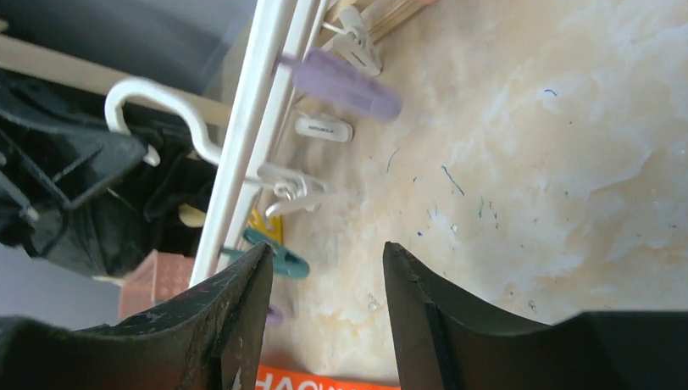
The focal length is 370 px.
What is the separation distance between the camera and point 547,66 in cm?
17.9

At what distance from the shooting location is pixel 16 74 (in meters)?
0.32

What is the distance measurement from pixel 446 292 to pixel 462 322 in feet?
0.08

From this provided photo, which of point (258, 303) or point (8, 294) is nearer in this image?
point (258, 303)

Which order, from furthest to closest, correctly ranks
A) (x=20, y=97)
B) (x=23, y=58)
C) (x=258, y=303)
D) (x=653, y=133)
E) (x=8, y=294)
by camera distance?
(x=8, y=294) > (x=23, y=58) > (x=20, y=97) > (x=653, y=133) > (x=258, y=303)

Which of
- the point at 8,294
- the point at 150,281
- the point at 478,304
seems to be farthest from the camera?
the point at 8,294

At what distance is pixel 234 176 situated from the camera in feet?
0.70

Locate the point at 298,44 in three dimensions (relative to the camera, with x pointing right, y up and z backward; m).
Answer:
(-0.023, 0.076, -0.186)

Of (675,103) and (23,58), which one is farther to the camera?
(23,58)

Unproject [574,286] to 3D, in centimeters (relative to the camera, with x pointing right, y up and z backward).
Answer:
(9.8, -3.9, -15.5)

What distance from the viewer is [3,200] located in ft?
0.94

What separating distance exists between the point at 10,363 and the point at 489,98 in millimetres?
214

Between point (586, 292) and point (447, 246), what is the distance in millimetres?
73

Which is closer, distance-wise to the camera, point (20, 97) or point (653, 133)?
point (653, 133)

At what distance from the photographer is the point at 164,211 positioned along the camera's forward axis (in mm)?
481

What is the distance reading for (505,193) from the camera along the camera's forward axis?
0.19 m

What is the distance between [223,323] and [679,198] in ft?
0.52

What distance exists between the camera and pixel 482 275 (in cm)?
18.9

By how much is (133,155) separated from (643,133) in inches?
12.07

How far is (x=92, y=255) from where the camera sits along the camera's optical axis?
1.722 feet

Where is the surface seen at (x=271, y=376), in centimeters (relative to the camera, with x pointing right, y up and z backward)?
(-6.4, -16.0, -32.1)

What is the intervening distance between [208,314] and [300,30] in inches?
5.91

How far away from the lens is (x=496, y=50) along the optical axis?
0.668ft
